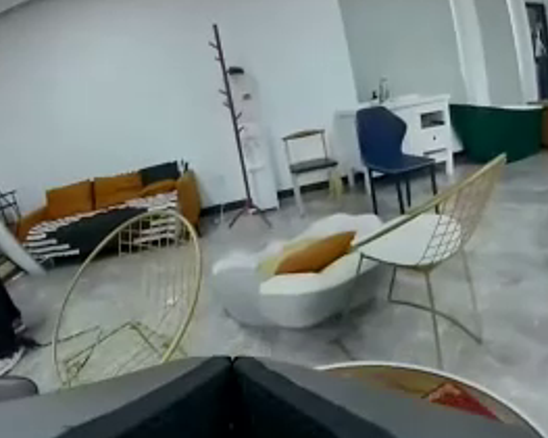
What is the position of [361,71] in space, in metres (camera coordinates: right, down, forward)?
(0.926, -1.496, 3.027)

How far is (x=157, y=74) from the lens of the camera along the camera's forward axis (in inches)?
106.93

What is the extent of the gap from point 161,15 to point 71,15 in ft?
3.106

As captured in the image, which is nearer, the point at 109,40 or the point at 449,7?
the point at 109,40

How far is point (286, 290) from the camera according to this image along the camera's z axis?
1163 mm

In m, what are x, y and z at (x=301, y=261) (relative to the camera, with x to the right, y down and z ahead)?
(0.114, 0.178, 1.315)

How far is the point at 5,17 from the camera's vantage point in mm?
2225

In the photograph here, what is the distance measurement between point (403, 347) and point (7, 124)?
390.2 cm

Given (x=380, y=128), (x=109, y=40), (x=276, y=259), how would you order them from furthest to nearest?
(x=109, y=40) → (x=380, y=128) → (x=276, y=259)

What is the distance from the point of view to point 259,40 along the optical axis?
2751mm

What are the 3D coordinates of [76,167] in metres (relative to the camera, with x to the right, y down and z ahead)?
(-2.044, -0.517, 2.850)

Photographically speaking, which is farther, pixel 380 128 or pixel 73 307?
pixel 380 128

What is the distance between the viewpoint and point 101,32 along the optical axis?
98.12 inches

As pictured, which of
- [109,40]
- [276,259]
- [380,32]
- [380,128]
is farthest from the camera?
[380,32]

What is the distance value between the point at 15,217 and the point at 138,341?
8.267 feet

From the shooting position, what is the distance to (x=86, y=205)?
281.0 centimetres

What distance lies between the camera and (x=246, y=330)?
1.429 meters

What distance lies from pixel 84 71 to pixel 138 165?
1111 mm

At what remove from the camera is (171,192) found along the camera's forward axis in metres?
2.724

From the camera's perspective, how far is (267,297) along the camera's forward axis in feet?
3.915

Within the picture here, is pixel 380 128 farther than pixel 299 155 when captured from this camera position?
No

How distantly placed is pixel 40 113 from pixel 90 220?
1358 millimetres

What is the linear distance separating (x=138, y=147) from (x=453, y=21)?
375.8cm
